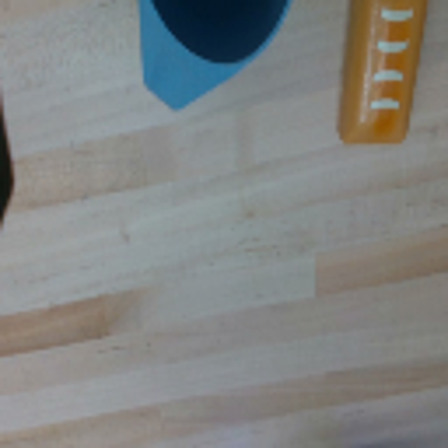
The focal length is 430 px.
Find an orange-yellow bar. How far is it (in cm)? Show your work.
Location: (386, 36)
Edges: (348, 68), (414, 74)
Apparent size = √((414 - 348)² + (74 - 68)²) = 66 px
Real size ≈ 4.4 cm
Depth = focal length · real size / apparent size = 430 · 4.4 / 66 = 28.7 cm
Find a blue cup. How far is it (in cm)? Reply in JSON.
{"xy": [190, 47], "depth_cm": 22.1}
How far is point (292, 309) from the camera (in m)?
0.405
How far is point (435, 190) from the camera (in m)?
0.362
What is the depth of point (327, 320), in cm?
41.0
